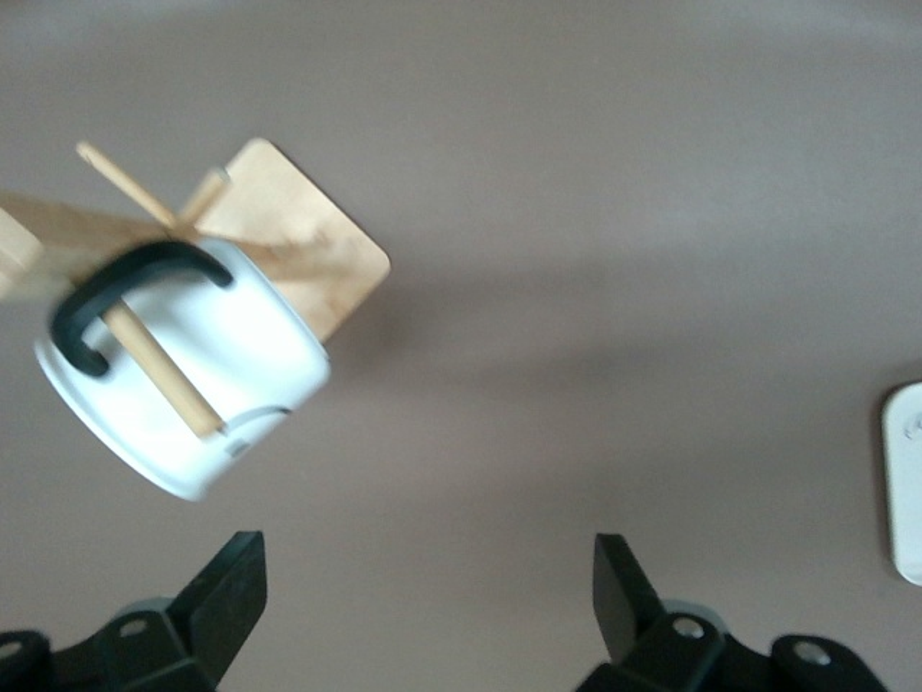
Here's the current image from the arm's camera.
[request] What do the fingertips have to move, sideways, up/down and forward/back, to reach the black handle?
[reply] Left by 0.101 m / up by 0.092 m / forward by 0.042 m.
